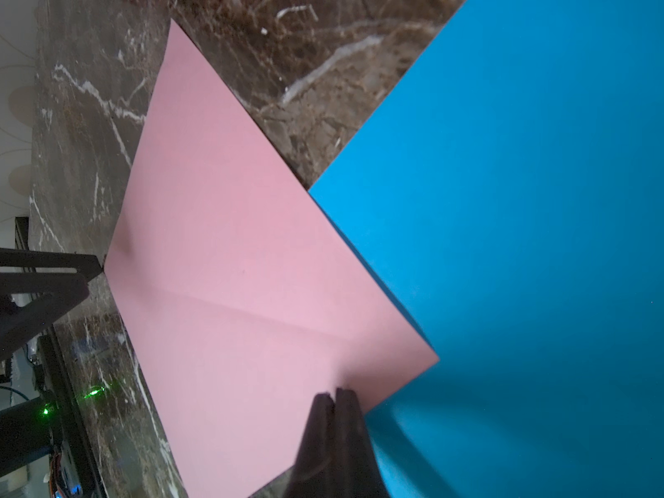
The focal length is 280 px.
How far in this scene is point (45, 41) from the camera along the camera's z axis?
0.281 m

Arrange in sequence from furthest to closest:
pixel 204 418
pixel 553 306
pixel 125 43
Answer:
1. pixel 125 43
2. pixel 204 418
3. pixel 553 306

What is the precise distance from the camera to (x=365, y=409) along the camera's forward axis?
0.297 ft

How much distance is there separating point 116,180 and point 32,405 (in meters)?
0.294

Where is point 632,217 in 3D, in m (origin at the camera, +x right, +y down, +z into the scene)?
(0.059, -0.006, 0.054)

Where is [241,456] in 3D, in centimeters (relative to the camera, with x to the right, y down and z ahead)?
(-4.3, 9.2, 13.2)

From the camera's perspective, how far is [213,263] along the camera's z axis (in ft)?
0.432

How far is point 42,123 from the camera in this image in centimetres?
31.1

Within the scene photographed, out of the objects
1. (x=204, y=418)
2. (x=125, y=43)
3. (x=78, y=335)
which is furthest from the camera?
(x=78, y=335)

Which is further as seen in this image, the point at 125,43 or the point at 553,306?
the point at 125,43

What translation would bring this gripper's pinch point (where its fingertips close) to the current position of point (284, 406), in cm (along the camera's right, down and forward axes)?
(-2.0, 0.8, 1.6)

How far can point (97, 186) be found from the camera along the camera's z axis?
0.226m

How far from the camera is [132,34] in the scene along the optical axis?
17.2 centimetres

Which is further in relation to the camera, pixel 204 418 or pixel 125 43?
pixel 125 43

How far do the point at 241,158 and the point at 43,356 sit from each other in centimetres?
43.1

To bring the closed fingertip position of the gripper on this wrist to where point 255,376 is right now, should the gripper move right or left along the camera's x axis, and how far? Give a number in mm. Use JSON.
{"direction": "left", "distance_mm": 34}

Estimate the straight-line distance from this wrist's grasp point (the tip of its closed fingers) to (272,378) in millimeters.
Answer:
32

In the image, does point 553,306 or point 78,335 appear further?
point 78,335

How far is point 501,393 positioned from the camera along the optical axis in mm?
69

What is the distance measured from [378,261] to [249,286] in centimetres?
6.0

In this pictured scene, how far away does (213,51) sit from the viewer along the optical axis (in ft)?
0.416

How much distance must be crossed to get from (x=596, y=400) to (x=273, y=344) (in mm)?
96

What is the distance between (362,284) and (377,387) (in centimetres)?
3.0

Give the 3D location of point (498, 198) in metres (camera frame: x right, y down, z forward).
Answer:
(0.040, -0.011, 0.066)

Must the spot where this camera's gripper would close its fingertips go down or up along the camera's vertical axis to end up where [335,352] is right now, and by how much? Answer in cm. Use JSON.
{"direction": "up", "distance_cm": 1.8}

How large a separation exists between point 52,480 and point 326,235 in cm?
44.3

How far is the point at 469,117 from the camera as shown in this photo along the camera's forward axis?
6.9 cm
